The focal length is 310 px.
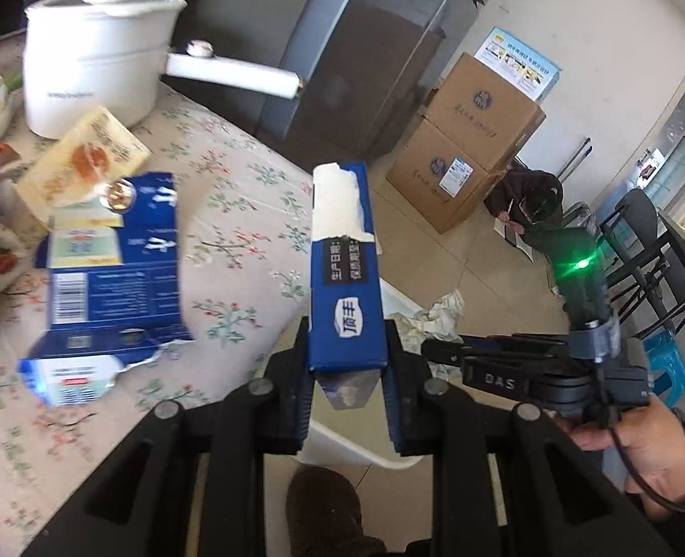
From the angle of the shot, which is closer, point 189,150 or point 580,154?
point 189,150

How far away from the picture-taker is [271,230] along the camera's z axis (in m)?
0.321

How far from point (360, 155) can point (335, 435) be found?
91.4 centimetres

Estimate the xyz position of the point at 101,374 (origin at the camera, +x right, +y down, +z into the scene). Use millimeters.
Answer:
(-157, 67, 151)

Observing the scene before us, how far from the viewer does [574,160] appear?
1903 mm

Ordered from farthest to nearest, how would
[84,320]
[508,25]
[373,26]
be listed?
[508,25] → [373,26] → [84,320]

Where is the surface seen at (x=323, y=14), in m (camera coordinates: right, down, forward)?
(-0.032, -0.419, 0.365)

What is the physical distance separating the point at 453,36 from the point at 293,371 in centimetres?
116.5

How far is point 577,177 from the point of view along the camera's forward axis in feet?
6.388

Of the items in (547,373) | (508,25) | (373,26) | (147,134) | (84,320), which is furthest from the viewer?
(508,25)

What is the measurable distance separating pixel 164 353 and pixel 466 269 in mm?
1045

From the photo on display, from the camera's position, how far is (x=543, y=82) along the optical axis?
2.233 feet

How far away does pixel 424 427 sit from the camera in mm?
70

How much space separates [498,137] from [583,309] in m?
0.948

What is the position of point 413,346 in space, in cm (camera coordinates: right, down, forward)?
(5.9, 5.8, 25.3)

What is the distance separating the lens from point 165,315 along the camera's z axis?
0.216 m

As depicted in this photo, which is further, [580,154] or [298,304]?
[580,154]

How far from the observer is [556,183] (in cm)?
128.2

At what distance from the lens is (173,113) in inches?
14.81

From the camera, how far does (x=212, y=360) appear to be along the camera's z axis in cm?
21.4

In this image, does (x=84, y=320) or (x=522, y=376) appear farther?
(x=84, y=320)

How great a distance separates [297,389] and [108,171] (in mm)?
318

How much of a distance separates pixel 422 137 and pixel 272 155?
0.802 metres
